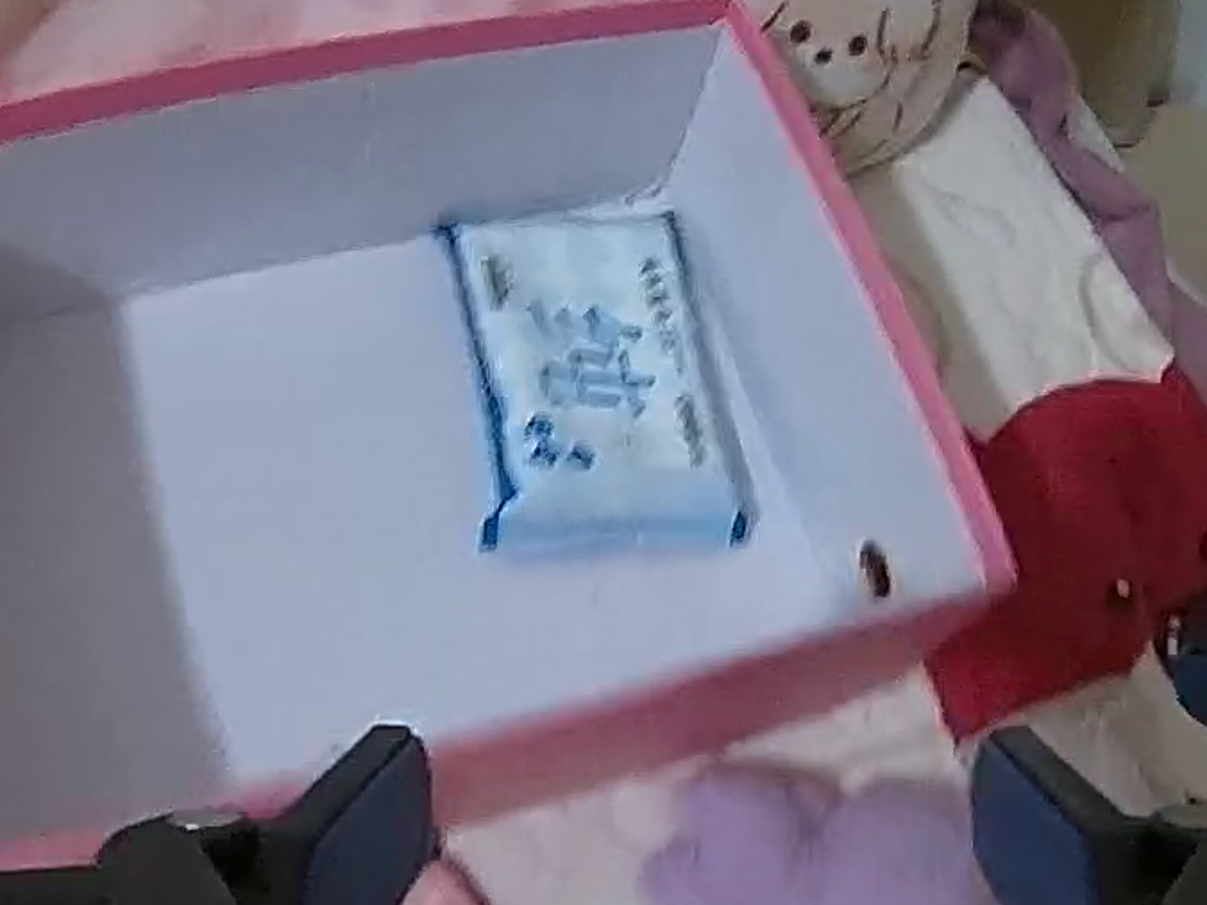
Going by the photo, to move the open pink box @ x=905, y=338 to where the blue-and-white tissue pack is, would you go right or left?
Left.
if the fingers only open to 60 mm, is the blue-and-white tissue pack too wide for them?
Yes.
